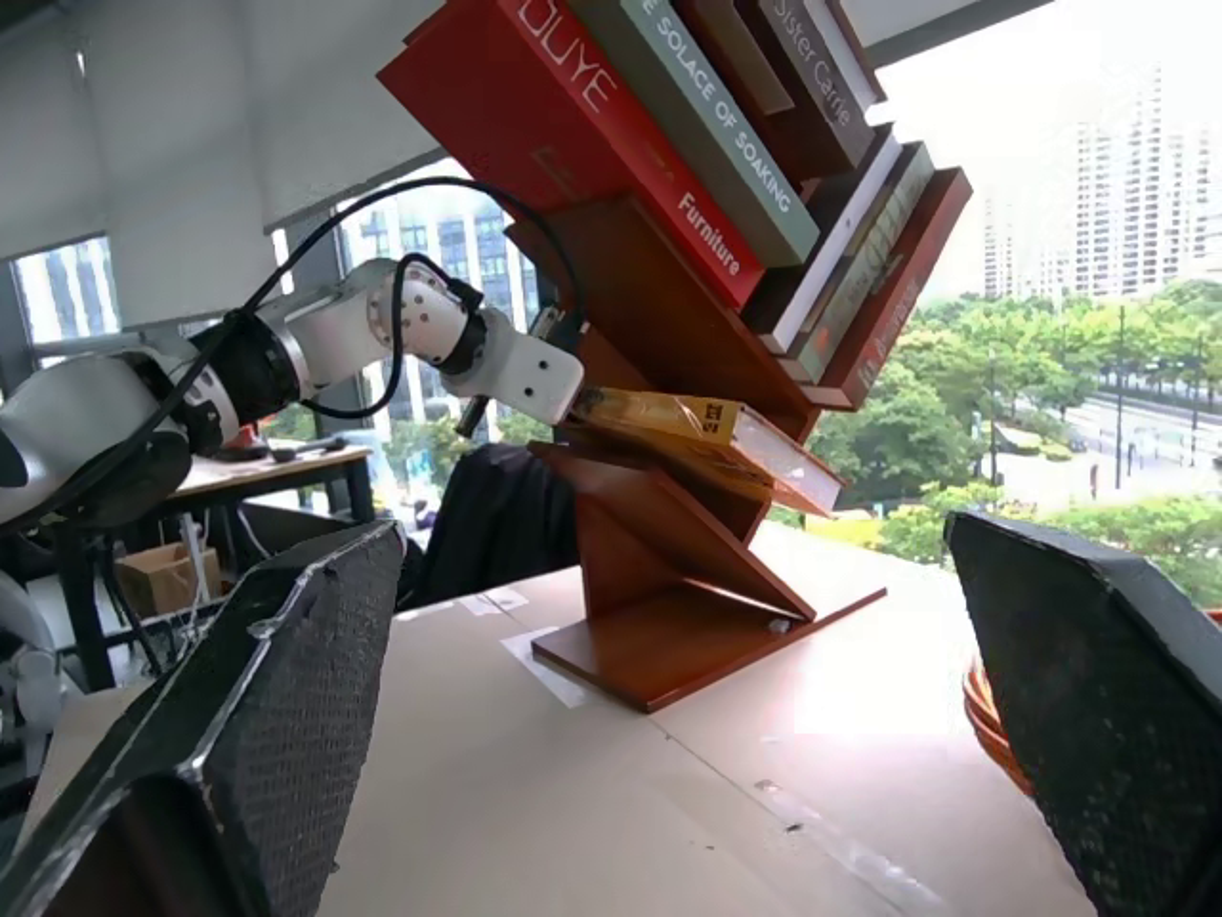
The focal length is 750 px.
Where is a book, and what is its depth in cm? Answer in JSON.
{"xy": [646, 39], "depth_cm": 36.1}
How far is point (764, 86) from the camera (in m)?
0.420
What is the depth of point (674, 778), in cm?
42.1
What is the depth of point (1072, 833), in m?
0.075
